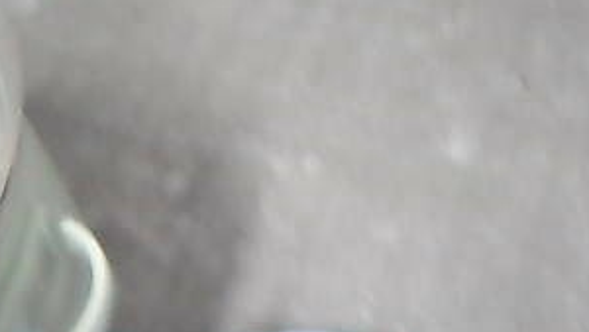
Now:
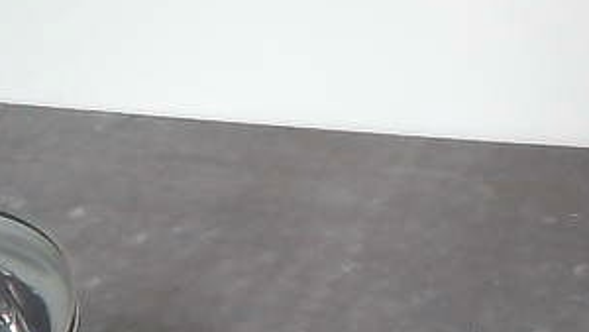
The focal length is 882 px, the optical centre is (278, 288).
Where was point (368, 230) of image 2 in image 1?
out of view
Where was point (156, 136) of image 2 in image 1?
out of view
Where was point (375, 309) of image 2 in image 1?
[396, 43]
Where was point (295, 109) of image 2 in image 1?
out of view
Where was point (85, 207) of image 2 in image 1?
out of view
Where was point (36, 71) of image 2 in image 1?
out of view
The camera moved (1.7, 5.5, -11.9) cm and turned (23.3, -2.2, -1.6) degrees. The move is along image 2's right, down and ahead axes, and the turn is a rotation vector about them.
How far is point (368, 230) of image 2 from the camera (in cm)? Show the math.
Match in image 1: out of view, so can't triangulate
Estimated depth: about 69.7 cm
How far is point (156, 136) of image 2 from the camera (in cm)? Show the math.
Match in image 1: out of view, so can't triangulate
Estimated depth: about 87.5 cm
